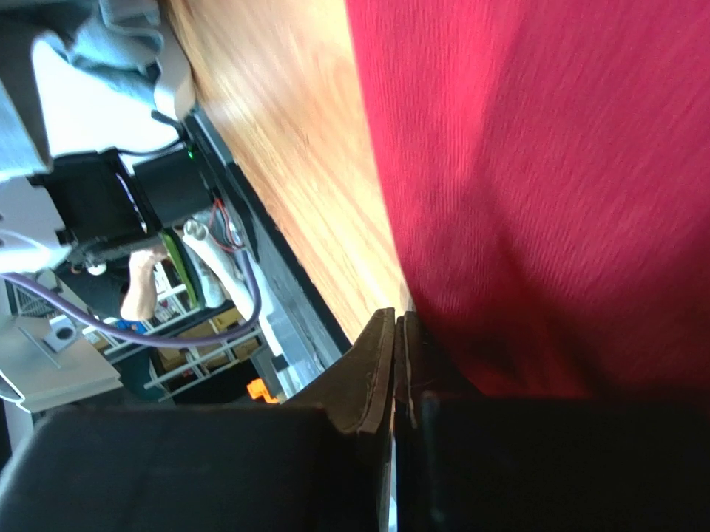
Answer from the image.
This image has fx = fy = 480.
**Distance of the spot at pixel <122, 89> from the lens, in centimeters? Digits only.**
33.8

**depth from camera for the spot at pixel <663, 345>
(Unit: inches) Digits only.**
2.5

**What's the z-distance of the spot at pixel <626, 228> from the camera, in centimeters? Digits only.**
6.0

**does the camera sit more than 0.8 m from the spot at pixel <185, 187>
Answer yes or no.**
No.

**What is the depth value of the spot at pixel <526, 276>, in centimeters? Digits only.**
8.4

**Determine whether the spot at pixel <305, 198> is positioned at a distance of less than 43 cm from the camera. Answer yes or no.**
Yes.

